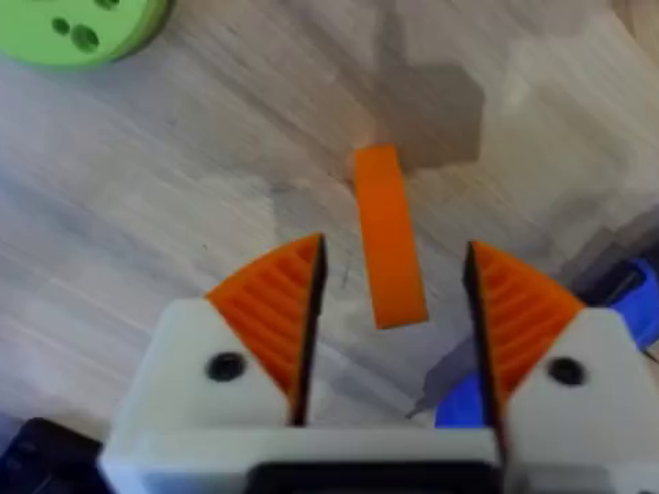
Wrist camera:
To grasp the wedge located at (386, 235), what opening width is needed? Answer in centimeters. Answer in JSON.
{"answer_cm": 2}
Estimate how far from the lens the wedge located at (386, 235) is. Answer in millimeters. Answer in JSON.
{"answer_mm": 191}
